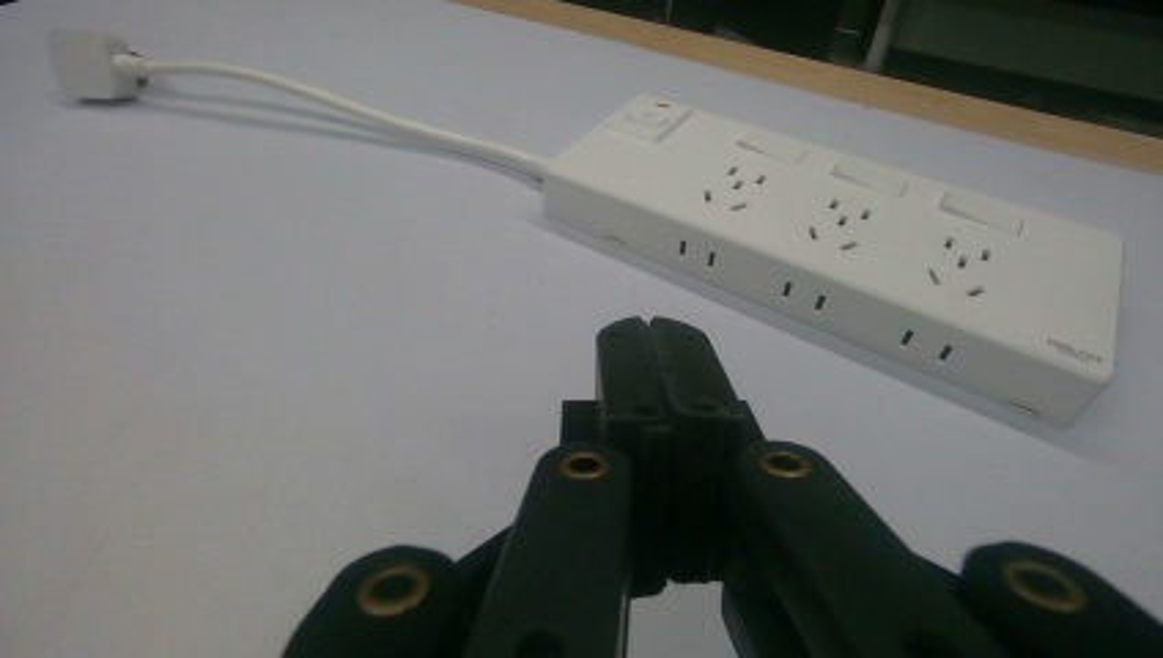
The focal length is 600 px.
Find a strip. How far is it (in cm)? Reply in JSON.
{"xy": [837, 234], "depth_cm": 22.2}
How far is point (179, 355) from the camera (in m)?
0.211
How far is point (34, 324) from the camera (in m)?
0.220
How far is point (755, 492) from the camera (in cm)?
6.7
